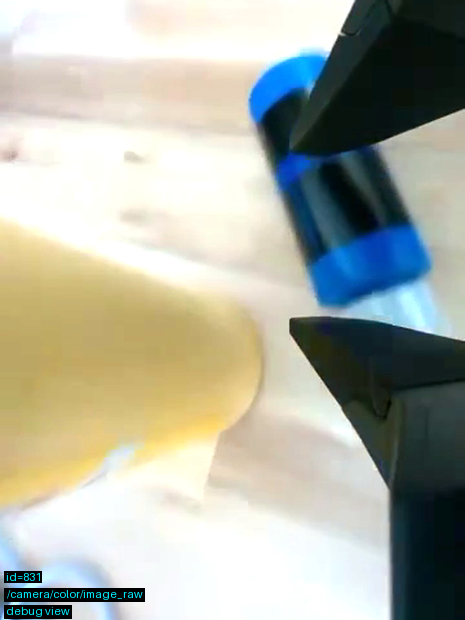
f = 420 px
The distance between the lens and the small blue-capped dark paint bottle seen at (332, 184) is 11.3 centimetres.
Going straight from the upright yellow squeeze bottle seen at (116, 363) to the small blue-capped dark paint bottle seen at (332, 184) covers 7.5 centimetres.
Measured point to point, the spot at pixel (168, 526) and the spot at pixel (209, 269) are 9.2 centimetres apart.
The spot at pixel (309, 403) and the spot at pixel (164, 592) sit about 8.2 centimetres from each other.
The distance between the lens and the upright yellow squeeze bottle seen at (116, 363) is 8.0 centimetres.
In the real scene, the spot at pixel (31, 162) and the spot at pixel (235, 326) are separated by 14.0 centimetres, point to point.
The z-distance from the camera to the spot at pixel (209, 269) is 15.8 centimetres.
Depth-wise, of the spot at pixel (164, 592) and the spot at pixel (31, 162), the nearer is the spot at pixel (164, 592).
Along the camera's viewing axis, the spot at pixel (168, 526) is 15.3 centimetres out.
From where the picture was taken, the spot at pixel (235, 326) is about 13.6 centimetres away.
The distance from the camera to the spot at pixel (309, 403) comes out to 14.0 centimetres.
